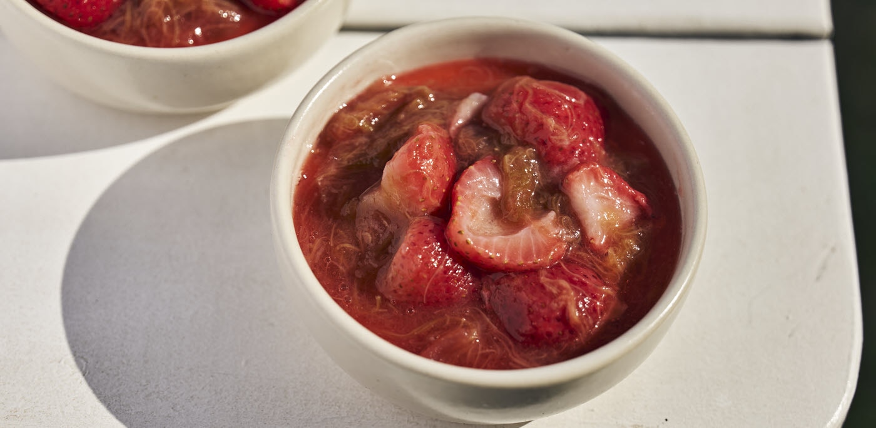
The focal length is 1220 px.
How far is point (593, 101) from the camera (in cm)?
34.1
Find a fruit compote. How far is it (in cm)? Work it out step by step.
Position in the image: (487, 214)
Edge pixels: (298, 190), (679, 239)
Span in pixels = √((679 - 298)² + (239 - 190)²) = 384 px
True span ≈ 10.1 cm
Distance from the camera = focal length · true span / span in pixels = 1220 · 10.1 / 384 = 32.1 cm
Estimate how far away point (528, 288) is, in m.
0.305
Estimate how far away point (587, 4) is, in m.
0.415
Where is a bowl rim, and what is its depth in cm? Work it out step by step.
Position in the image: (477, 373)
Edge pixels: (271, 181), (698, 261)
Span in pixels = √((698 - 271)² + (261 - 181)²) = 434 px
True span ≈ 10.7 cm
Distance from the camera = focal length · true span / span in pixels = 1220 · 10.7 / 434 = 30.1 cm
